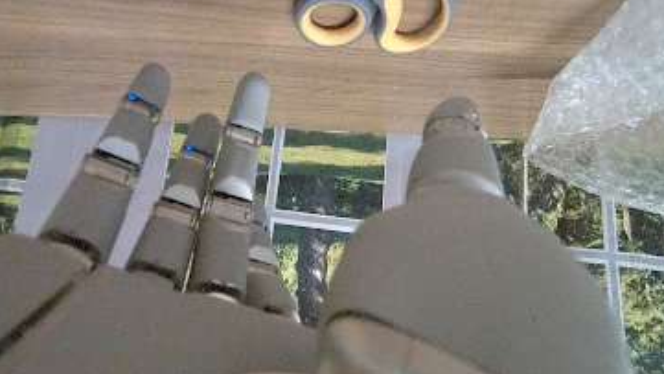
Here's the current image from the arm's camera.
Checking: how far is the point at (x=59, y=30) from my camera right now in cm?
Approximately 25.1 centimetres.
Going by depth from the camera, is the point at (x=319, y=269) the nearer one relative to the point at (x=339, y=37)? (Y/N)
N
Where along the depth axis is the point at (x=422, y=0), counting from the camera in cm?
Maybe 22.6 centimetres.
quick q: the point at (x=569, y=153) under 10 centimetres from the cam? (Y/N)
N
What's the depth to the point at (x=628, y=129) in cm?
It's roughly 24.8 centimetres from the lens.
Depth reading at the point at (x=628, y=116) in cm?
Close to 24.1 centimetres.
Based on this photo, what's the distance between the point at (x=628, y=129) and the point at (x=628, y=116) in cm?
Around 1.0 centimetres, point to point.
